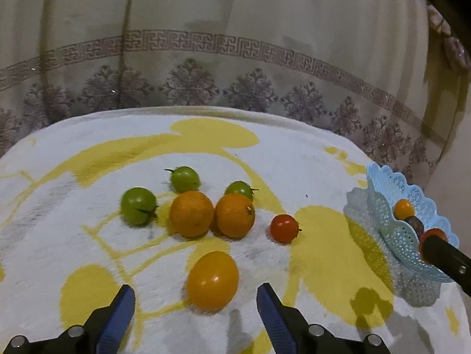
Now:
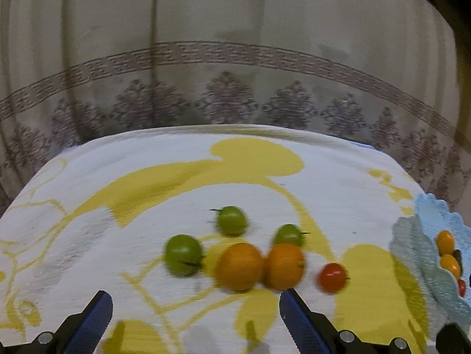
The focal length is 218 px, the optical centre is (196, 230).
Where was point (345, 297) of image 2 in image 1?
[299, 249]
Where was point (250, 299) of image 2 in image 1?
[202, 246]
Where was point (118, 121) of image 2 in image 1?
[85, 104]
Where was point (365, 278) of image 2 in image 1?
[319, 233]
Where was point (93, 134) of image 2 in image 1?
[61, 117]
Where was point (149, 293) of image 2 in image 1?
[106, 241]
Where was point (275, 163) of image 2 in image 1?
[231, 138]
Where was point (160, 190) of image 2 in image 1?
[120, 158]
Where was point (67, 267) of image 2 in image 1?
[31, 225]
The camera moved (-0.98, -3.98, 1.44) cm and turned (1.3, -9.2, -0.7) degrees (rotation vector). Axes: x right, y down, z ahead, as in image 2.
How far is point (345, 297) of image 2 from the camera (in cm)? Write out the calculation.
Same point in image 1: (299, 249)
Lens distortion: too large to triangulate
Estimated depth ~ 16.2 cm
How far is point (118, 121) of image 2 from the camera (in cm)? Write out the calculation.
Same point in image 1: (85, 104)
Lens distortion: too large to triangulate
Estimated depth ~ 43.7 cm
